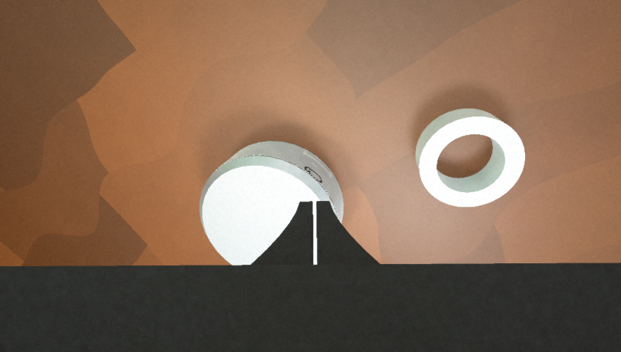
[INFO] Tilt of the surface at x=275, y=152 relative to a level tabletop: 90 deg
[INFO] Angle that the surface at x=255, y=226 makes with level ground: 0 deg
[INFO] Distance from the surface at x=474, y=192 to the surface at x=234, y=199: 129 millimetres
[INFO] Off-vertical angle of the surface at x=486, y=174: 0 deg
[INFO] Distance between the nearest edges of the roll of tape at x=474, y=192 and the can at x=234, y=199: 47 millimetres
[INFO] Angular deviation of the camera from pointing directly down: 27 deg
